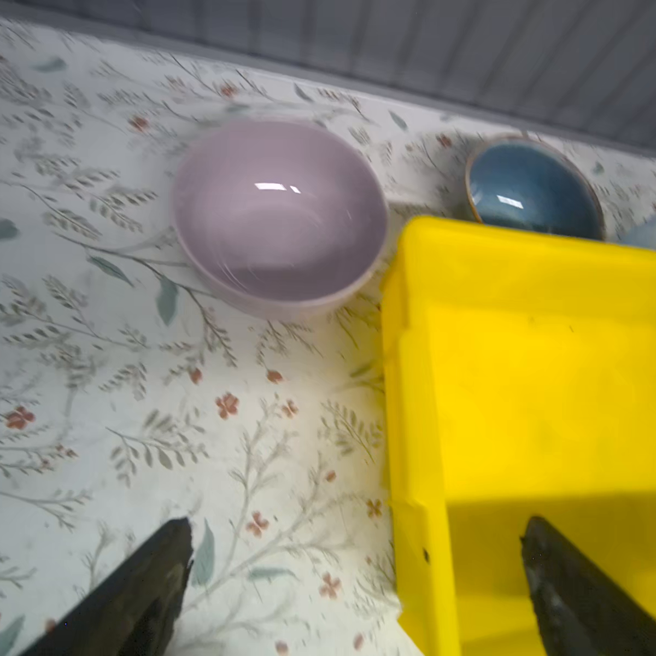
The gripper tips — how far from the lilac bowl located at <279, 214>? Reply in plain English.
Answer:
Measured at the fingertips, my distance to the lilac bowl located at <279, 214> is 29.0 centimetres.
